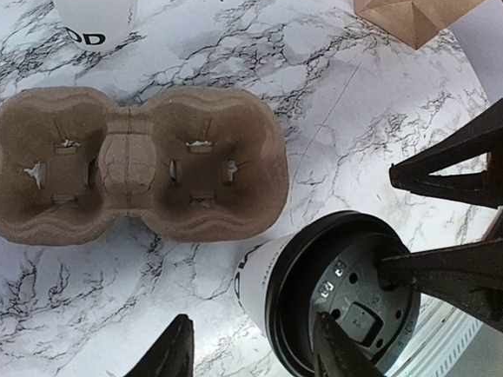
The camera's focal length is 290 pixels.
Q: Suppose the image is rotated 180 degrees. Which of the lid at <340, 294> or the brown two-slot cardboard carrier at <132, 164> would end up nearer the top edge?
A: the lid
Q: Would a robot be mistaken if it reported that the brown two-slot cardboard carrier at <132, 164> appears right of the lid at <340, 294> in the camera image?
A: yes
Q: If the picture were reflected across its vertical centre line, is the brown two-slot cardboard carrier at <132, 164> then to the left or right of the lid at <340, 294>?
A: right
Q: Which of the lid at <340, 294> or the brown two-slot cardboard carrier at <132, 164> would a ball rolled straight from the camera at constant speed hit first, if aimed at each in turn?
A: the lid
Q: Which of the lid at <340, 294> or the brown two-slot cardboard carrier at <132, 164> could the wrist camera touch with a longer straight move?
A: the brown two-slot cardboard carrier
